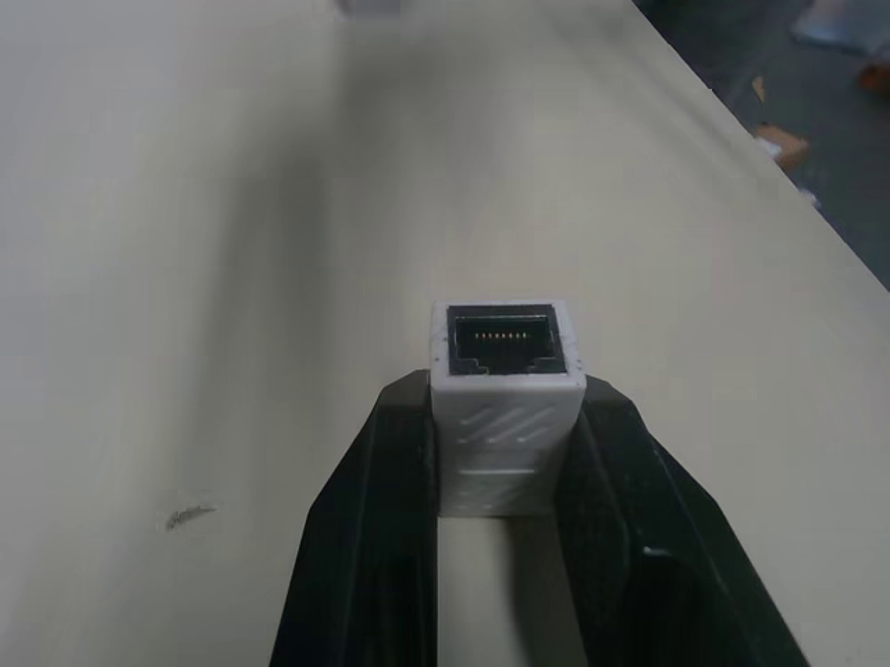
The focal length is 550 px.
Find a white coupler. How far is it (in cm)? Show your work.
Pixel: (505, 403)
Endpoints: (433, 410), (581, 407)
Size in pixels = sqrt((581 - 433)**2 + (410 - 407)**2) = 148 px
Actual size ~ 2.0 cm
Depth = focal length * actual size / size in pixels = 550 * 2.0 / 148 = 7.4 cm
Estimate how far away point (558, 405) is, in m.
0.07
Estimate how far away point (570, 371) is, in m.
0.07
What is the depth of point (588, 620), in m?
0.07
